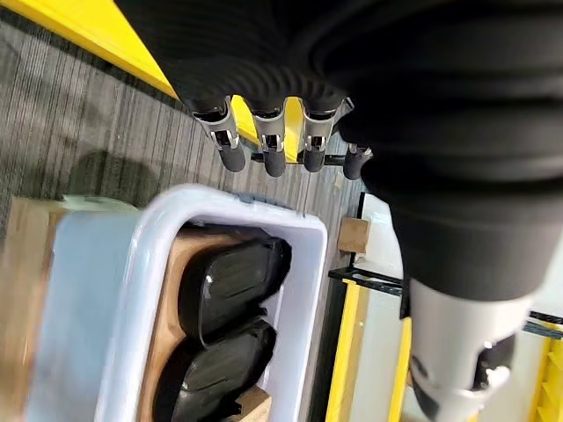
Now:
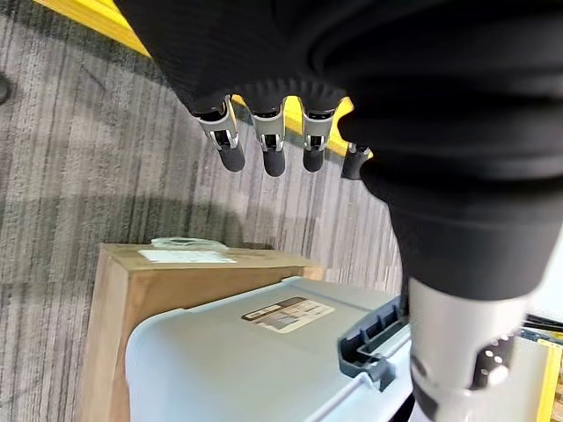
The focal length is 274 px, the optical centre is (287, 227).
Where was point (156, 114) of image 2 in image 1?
[69, 85]
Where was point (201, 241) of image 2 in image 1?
[112, 202]
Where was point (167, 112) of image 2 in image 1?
[81, 84]
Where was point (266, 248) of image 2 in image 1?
hidden
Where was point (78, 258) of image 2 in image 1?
out of view
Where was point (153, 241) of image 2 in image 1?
[65, 198]
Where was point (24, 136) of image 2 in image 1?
out of view
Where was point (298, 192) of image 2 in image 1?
[208, 168]
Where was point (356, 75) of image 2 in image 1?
on the gripper
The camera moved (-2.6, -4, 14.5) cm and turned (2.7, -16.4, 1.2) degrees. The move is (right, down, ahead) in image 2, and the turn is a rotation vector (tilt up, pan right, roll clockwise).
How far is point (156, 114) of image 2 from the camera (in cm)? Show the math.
Same point in image 1: (69, 85)
Lens distortion: small
Without the rotation = (69, 85) rotated by (-2.7, 16.4, -1.2) degrees = (176, 124)
Disparity in x = 176 - 156 = 20 px
Pixels from centre = 176 - 287 = -111 px
Depth = (focal length × move right - pixels from centre × move ahead) / disparity = (274 × (-2.6) - (-111) × 14.5) / 20 = (-712.4 - (-1609.5)) / 20 = 897.1 / 20 = 44.9 cm
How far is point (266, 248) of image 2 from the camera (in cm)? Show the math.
Same point in image 1: hidden, so can't triangulate
Depth by eye ≈ 64.8 cm
